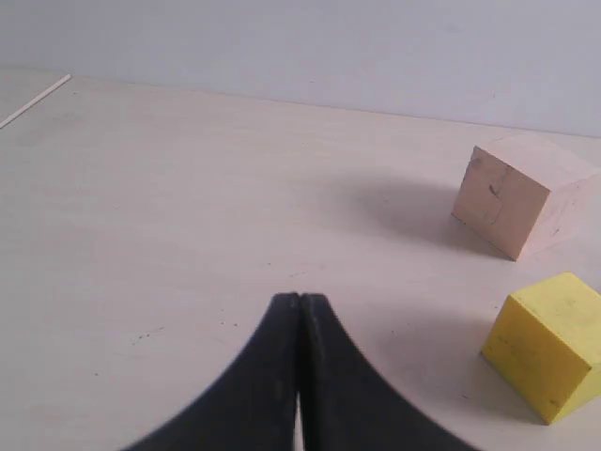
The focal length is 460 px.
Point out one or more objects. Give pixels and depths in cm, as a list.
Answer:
- yellow cube (550, 343): 27.2 cm
- large pale wooden cube (521, 194): 39.1 cm

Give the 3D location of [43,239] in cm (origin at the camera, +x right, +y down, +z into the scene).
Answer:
(-20.9, 2.8, 38.2)

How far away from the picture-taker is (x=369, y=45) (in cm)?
59.0

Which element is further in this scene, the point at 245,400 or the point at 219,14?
the point at 219,14

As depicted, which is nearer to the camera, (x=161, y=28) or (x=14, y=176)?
(x=14, y=176)

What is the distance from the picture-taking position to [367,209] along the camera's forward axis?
1.498 feet

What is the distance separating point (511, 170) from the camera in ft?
1.295

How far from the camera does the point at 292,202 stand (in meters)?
0.457

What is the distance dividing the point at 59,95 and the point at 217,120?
0.212 m

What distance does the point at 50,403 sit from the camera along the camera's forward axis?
0.887 ft

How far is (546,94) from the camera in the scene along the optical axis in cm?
60.9

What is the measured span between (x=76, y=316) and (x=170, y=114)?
13.14 inches

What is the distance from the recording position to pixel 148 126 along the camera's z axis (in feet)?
1.847

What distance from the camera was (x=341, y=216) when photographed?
17.48 inches

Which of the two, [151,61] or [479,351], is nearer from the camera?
[479,351]

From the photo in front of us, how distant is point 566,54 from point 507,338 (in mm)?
432

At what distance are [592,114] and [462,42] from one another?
20.7cm

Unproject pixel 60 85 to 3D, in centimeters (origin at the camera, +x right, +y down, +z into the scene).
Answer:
(-32.3, -16.2, 63.3)
